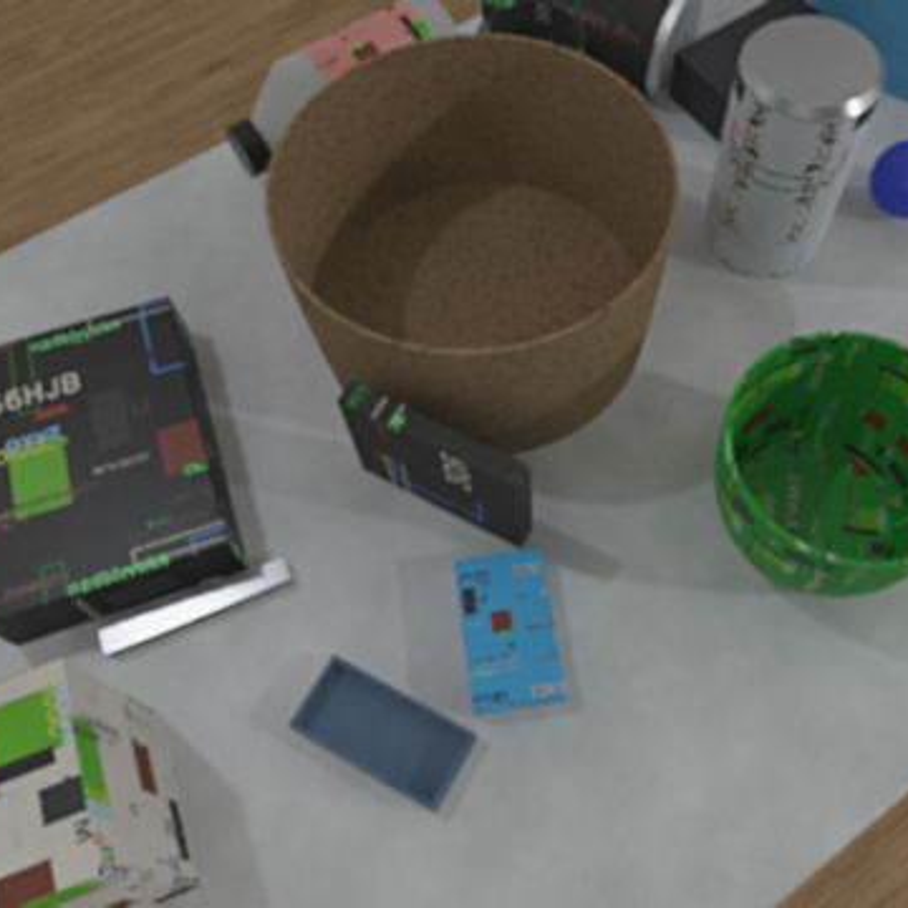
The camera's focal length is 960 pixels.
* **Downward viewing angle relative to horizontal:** 63 deg
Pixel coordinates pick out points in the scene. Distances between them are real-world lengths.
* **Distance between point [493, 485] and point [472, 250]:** 7.0 inches
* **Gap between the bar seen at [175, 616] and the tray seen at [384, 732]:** 1.7 inches
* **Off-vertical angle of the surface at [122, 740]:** 0 deg
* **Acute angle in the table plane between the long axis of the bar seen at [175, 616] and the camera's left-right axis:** 22 deg
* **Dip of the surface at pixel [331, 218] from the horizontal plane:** 87 deg
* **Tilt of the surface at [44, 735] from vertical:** 90 deg
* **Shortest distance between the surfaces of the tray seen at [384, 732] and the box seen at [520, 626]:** 0.3 inches
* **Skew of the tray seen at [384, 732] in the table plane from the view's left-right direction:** 31 deg
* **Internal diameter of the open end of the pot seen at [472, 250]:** 7.1 inches
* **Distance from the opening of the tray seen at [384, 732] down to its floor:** 0.3 inches
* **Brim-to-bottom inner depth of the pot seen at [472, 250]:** 3.8 inches
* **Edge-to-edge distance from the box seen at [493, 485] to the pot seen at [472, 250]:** 0.3 inches
